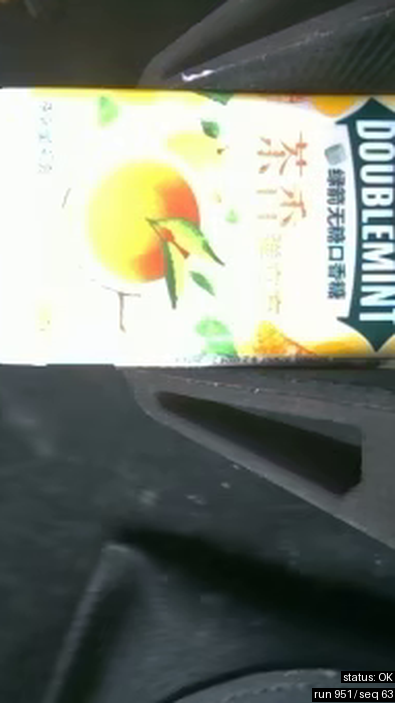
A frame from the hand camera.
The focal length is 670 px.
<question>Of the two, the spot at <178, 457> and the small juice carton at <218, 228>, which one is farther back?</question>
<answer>Looks like the spot at <178, 457>.</answer>
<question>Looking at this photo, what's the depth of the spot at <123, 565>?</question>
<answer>Roughly 6.8 in.</answer>
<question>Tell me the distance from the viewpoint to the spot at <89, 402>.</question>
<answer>Depth: 6.7 in.</answer>
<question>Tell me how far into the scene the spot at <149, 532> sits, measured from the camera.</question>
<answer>About 6.8 in from the camera.</answer>
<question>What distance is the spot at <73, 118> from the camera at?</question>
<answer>It's roughly 3.7 in from the lens.</answer>
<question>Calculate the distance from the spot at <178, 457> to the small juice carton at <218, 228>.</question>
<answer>Roughly 3.5 in in a straight line.</answer>
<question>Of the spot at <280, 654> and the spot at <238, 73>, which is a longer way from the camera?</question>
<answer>My answer is the spot at <280, 654>.</answer>
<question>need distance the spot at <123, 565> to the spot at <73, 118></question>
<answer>It comes to 4.6 in.</answer>
